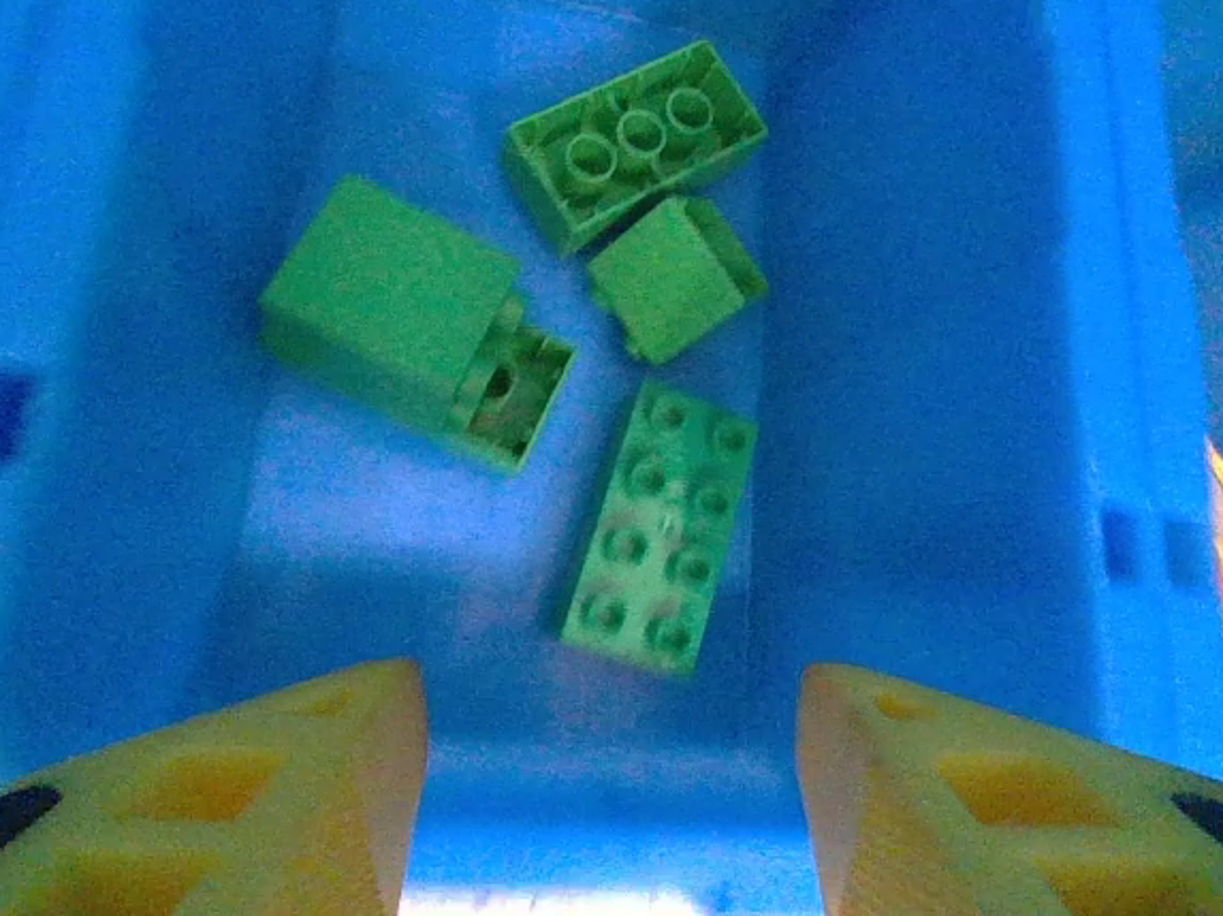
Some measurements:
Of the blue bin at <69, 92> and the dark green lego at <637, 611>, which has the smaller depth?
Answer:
Closer: the blue bin
